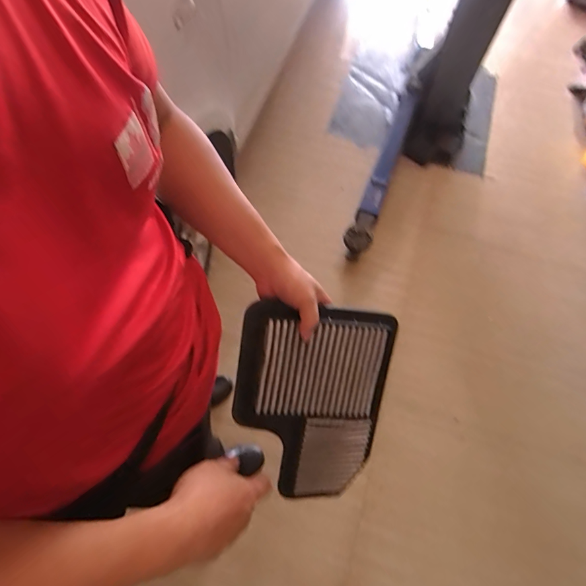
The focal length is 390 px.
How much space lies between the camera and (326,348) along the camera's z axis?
0.534m

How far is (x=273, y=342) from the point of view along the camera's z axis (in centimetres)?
50.8

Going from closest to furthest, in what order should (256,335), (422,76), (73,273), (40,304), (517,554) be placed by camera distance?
(40,304) < (73,273) < (256,335) < (517,554) < (422,76)

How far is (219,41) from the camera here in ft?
3.447

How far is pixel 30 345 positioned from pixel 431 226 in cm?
185.2

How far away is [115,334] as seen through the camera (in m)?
0.314

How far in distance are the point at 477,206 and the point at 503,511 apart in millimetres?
1352

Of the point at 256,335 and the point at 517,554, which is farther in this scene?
the point at 517,554

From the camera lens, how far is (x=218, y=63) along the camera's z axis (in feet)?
3.549

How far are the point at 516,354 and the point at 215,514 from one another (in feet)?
5.287

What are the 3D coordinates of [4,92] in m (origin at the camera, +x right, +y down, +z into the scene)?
(-0.134, -0.093, 0.181)

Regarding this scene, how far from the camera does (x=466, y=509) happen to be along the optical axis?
51.91 inches

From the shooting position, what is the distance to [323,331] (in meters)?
0.526

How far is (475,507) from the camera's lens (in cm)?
132.0

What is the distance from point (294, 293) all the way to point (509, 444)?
1.358 metres

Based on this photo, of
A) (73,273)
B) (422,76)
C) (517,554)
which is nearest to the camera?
(73,273)

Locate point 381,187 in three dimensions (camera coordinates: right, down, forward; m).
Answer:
(0.391, -0.465, 1.710)

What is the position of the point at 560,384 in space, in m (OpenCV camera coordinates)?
(1.074, 0.369, 1.541)

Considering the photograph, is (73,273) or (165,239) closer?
(73,273)

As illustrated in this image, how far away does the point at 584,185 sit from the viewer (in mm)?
2021

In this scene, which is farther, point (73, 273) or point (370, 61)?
point (370, 61)

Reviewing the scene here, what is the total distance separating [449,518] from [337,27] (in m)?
2.465

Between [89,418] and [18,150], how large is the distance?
21.0cm
